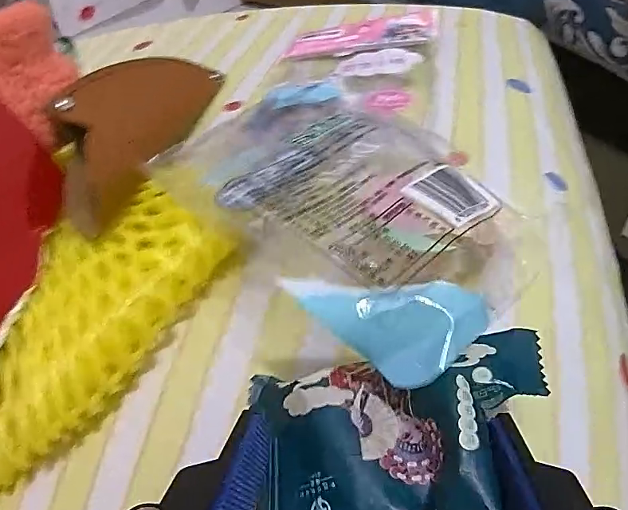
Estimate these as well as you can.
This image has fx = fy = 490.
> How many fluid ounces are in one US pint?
16 US fluid ounces
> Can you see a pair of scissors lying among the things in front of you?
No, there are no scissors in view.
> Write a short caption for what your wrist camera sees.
Gripper holding a dark teal packet over a striped surface
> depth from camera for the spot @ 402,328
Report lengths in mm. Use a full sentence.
Relative to the camera, the spot @ 402,328 sits at a depth of 119mm.
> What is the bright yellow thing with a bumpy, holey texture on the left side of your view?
It looks like a piece of yellow mesh or knitted material.
